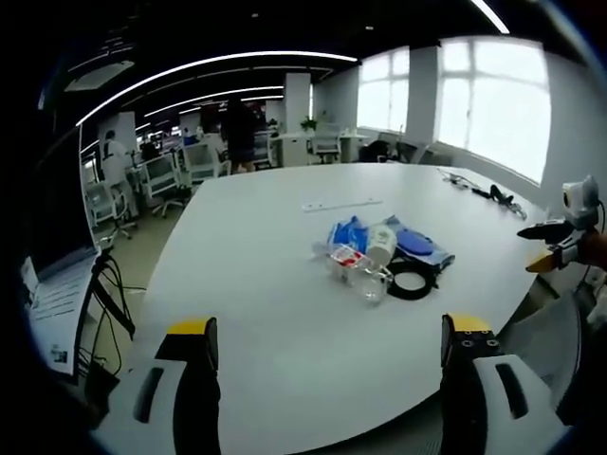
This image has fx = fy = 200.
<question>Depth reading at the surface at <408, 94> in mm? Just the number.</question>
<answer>2588</answer>
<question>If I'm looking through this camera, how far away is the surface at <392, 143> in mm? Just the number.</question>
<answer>2689</answer>
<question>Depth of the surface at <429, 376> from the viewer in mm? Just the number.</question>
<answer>205</answer>
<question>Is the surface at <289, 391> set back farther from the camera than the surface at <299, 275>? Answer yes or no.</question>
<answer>no</answer>
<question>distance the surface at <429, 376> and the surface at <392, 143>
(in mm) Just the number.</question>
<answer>3068</answer>
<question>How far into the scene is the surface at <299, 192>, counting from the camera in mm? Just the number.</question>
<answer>772</answer>
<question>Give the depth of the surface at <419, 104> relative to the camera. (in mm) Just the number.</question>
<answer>2450</answer>
